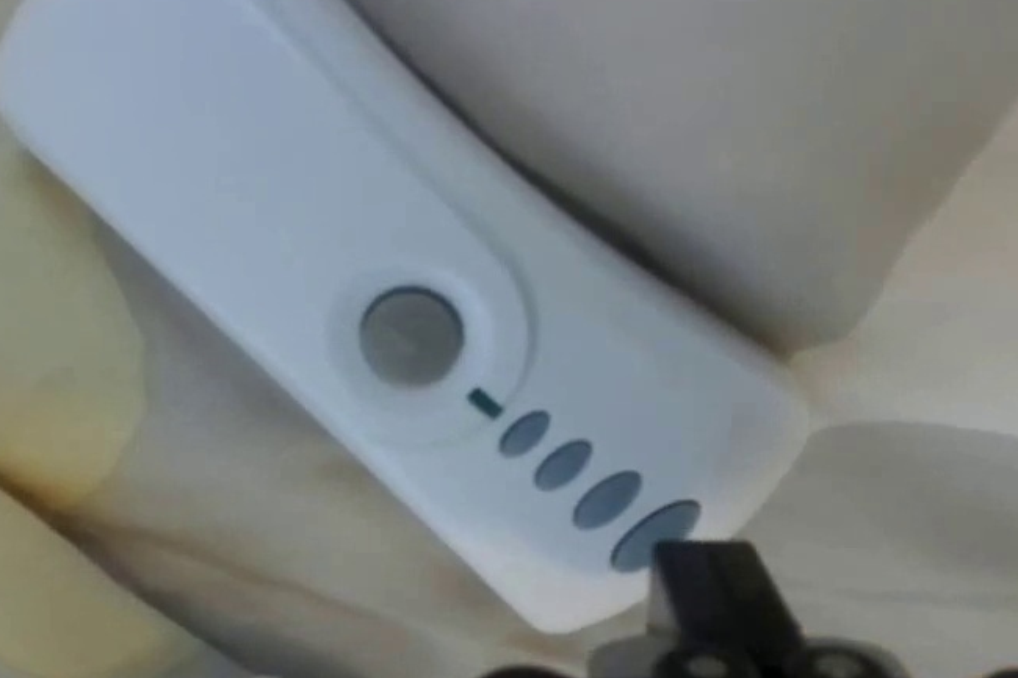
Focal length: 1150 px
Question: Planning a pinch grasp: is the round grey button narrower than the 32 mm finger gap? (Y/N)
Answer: Y.

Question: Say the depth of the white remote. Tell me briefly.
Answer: It's about 158 mm away.

